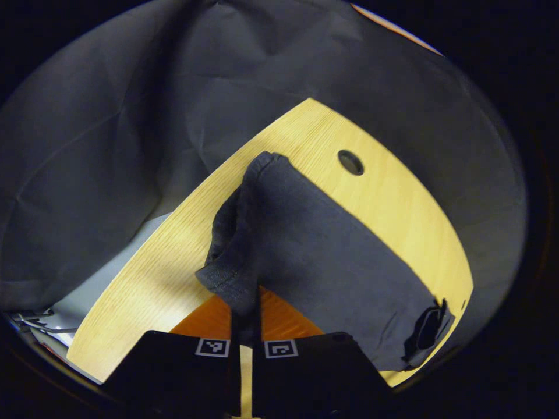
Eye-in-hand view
additional distance the dark booth wall near (108, 128) beyond the wooden table near (148, 279): 126 mm
depth reading for the jeans near (317, 262): 216 mm
distance between the jeans near (317, 262) and the wooden table near (148, 279): 194 mm
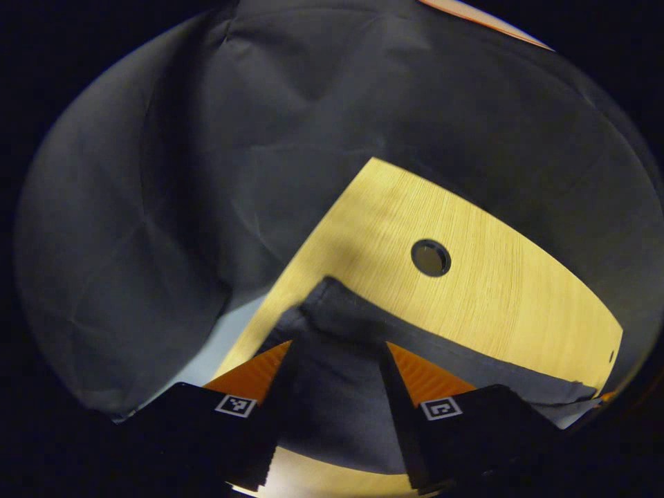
additional distance the point at (199, 321) beyond the point at (170, 281): 224 mm
depth reading for the jeans near (337, 387): 163 mm
distance between the jeans near (337, 387) and the point at (384, 253): 166 mm
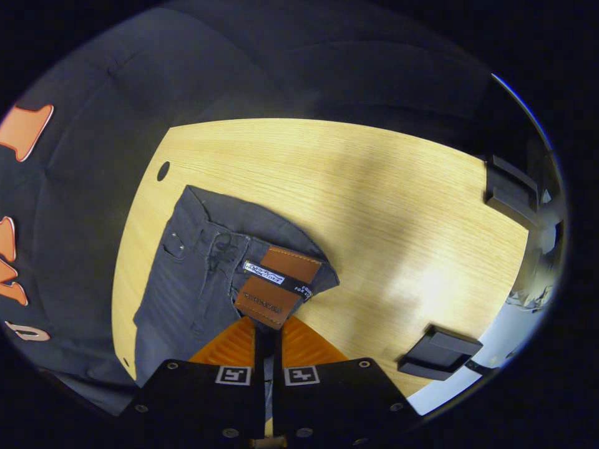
additional distance the point at (143, 189) beyond the point at (240, 219): 173 mm
depth reading for the point at (304, 188): 220 mm
distance between the point at (147, 201) and the waist near (220, 262): 336 mm
